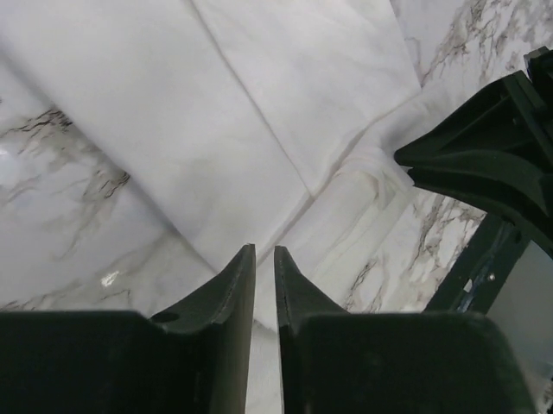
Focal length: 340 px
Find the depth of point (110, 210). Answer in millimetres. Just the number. 167
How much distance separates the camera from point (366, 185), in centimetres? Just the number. 22.6
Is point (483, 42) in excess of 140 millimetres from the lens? yep
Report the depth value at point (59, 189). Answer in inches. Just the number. 6.0
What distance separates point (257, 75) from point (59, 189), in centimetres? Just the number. 11.9
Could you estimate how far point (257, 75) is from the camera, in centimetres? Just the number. 19.6
